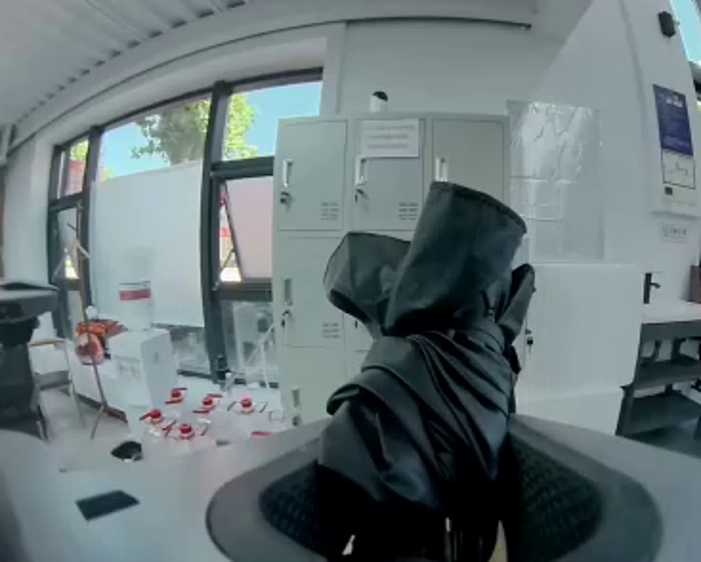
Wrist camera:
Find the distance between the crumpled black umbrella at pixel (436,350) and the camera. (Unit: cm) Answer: Maybe 9.5 centimetres.
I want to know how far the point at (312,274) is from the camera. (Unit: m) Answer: Maybe 1.145 metres.
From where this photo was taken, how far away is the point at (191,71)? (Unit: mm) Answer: 1802 millimetres, roughly.
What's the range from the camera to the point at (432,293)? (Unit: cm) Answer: I'd estimate 9.9 centimetres.
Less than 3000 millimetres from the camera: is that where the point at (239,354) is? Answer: yes
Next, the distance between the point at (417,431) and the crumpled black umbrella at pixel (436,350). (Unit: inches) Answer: 1.1 inches
